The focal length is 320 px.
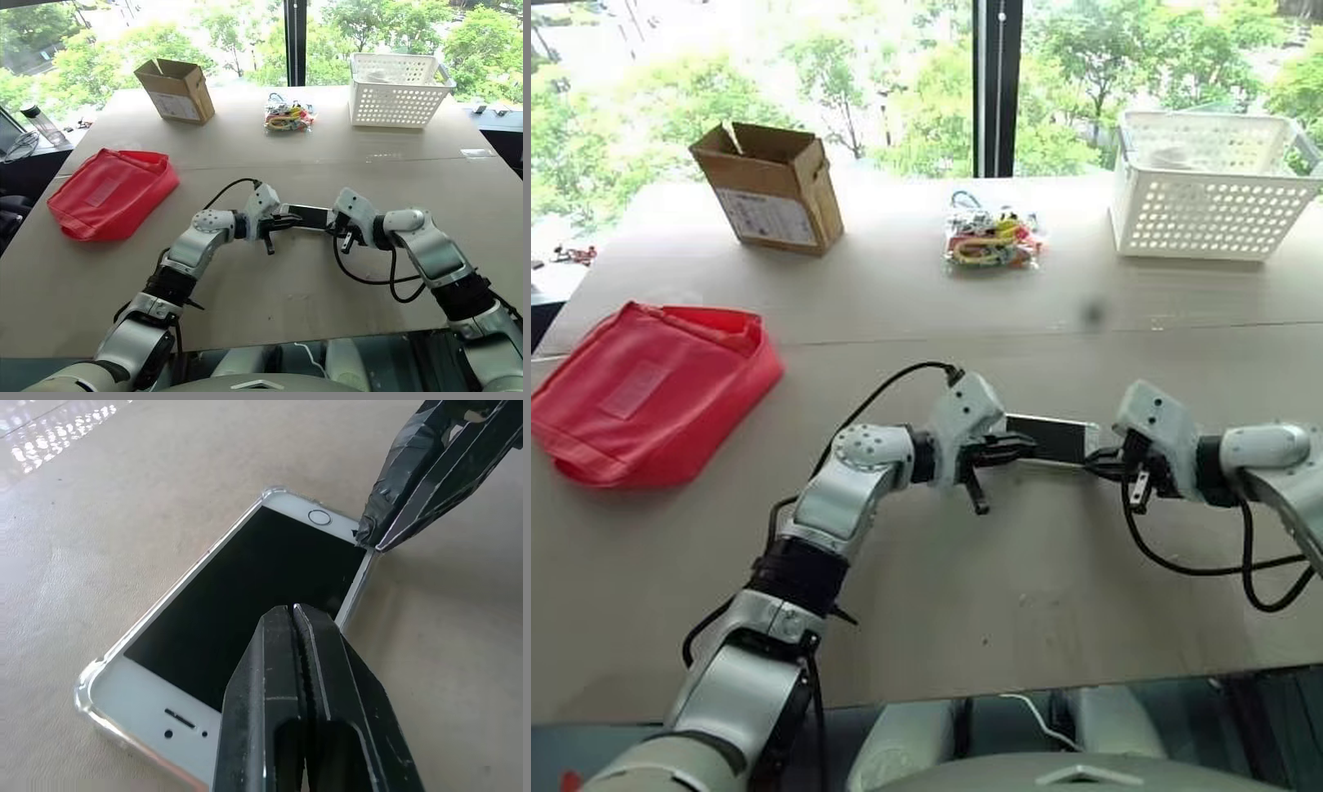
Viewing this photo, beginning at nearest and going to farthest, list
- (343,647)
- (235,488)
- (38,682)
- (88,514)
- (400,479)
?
(343,647), (38,682), (400,479), (88,514), (235,488)

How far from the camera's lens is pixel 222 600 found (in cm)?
11.4

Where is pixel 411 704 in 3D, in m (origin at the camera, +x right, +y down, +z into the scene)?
(0.049, 0.036, 0.106)

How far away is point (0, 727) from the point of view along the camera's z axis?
90mm

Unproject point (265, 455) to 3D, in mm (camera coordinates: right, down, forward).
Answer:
(1, -80, 184)

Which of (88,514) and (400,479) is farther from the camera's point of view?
(88,514)

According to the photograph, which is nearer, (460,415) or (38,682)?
(38,682)

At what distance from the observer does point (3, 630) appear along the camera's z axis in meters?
0.107

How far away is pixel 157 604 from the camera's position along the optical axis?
0.369 ft

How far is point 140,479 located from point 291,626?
0.124 m

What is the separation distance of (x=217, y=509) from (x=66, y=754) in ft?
0.365

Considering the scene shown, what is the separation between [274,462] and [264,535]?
66mm

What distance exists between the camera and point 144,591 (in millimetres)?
120

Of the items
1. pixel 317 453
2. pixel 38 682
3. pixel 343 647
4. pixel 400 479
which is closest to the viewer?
pixel 343 647

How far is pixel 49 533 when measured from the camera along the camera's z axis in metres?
0.133

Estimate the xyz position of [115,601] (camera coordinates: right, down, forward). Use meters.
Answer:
(-0.053, 0.002, 0.117)

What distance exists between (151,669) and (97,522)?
7.8cm

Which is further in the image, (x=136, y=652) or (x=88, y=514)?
(x=88, y=514)

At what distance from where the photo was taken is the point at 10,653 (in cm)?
10.3

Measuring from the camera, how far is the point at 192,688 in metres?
0.095

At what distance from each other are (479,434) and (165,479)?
133 mm

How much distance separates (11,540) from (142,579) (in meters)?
0.058

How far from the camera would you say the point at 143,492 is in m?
0.155
